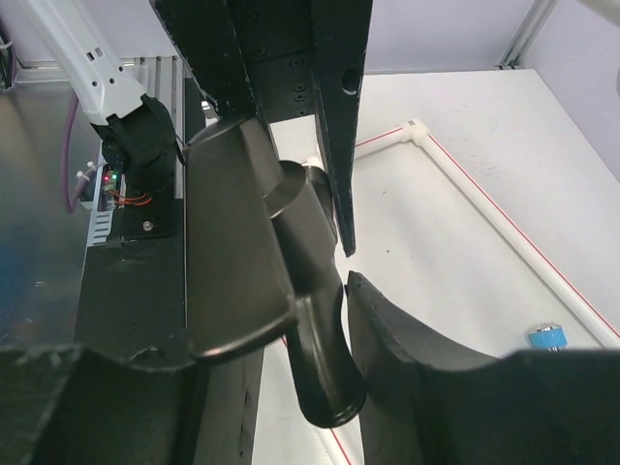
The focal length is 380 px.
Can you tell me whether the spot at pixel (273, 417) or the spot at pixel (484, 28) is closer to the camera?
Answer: spot at pixel (273, 417)
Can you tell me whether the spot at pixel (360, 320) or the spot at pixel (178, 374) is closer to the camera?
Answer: spot at pixel (178, 374)
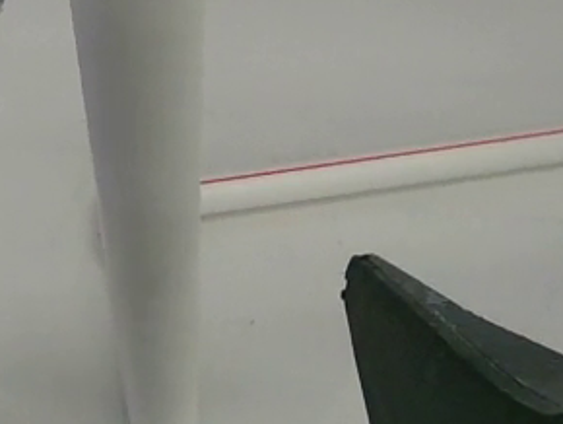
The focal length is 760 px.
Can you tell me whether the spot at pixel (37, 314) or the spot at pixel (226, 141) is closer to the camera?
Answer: spot at pixel (37, 314)
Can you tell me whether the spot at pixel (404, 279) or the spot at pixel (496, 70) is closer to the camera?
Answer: spot at pixel (404, 279)
